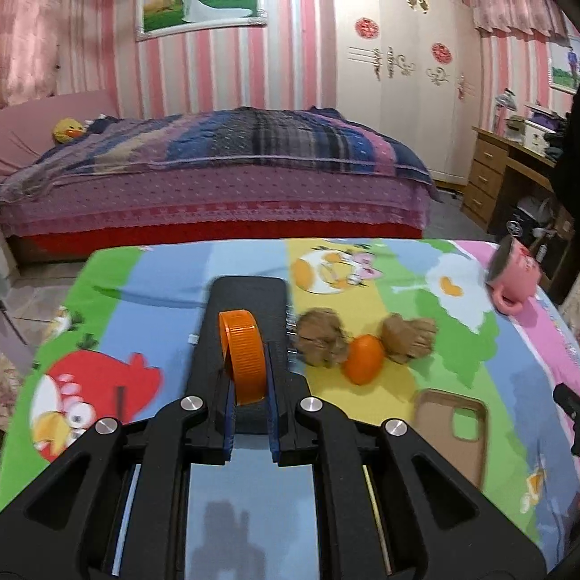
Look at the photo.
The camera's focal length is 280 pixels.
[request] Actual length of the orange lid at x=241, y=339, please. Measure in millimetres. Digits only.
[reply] 36
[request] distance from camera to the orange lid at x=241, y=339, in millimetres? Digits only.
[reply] 93
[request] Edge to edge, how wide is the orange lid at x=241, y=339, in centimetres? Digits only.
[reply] 1.2
